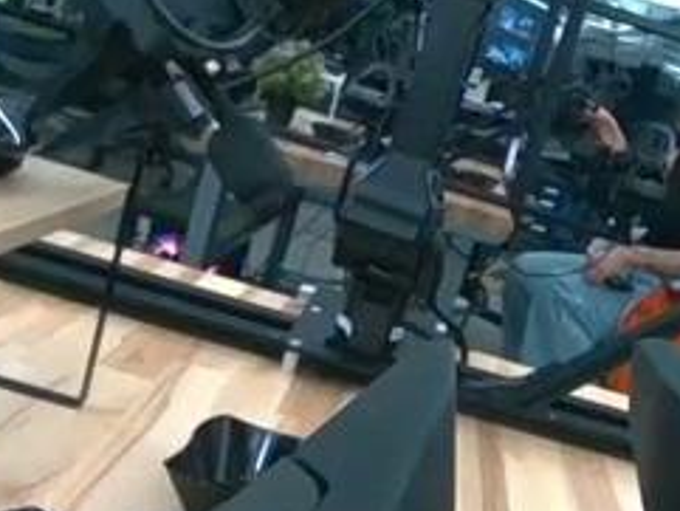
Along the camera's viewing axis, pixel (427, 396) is 89 mm out.
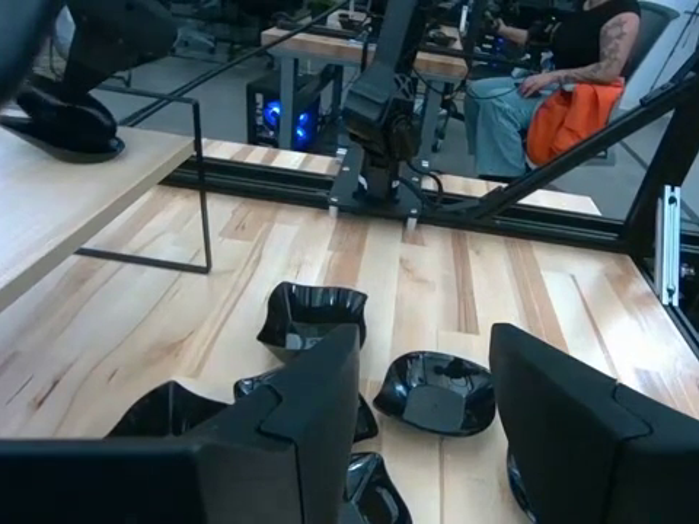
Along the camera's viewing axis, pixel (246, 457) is 44 mm out.
